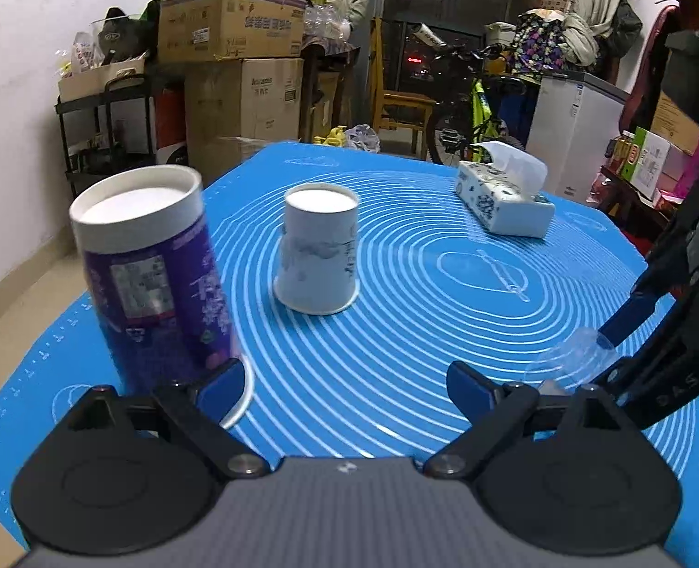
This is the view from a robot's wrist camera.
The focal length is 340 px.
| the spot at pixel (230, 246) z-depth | 0.308 metres |
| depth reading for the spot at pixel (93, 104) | 0.681 metres |
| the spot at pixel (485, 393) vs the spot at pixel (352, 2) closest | The spot at pixel (485, 393) |
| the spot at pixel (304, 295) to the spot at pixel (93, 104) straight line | 0.987 metres |
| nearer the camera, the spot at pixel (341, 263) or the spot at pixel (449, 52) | The spot at pixel (341, 263) |
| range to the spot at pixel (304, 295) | 0.241 metres |
